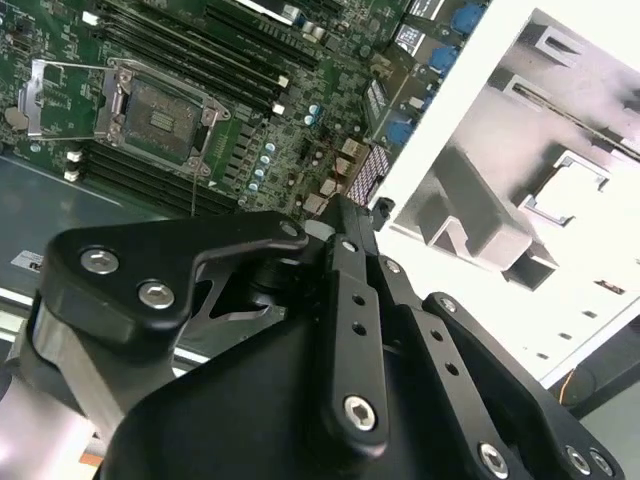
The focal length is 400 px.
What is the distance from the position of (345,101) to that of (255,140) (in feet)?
0.275

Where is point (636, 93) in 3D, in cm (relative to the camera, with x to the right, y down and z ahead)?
(26.0, -11.8, 32.1)

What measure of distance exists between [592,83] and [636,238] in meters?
0.182

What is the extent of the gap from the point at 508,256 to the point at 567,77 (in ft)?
0.585

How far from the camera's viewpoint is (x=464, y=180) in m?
0.312

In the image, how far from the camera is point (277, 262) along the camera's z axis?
10.6 centimetres

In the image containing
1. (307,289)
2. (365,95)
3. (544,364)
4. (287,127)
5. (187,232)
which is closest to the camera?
(187,232)

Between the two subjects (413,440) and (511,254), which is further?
(511,254)

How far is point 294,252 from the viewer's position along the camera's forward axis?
108 mm

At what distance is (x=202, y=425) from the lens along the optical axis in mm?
57

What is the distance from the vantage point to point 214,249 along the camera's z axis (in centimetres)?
9.0

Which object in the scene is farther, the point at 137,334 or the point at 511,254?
the point at 511,254

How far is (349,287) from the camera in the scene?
0.311ft

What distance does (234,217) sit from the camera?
10.5 centimetres

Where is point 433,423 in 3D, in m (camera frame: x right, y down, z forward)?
(0.021, 0.035, 0.073)

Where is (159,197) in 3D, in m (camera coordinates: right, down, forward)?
(-0.151, -0.038, 0.374)

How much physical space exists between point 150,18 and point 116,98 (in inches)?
2.74

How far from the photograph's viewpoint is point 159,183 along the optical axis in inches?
14.40

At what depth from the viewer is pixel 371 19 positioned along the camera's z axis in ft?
0.951

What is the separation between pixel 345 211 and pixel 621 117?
1.042 ft

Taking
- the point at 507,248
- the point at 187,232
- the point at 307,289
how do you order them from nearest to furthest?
the point at 187,232 < the point at 307,289 < the point at 507,248

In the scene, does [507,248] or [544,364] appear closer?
[507,248]
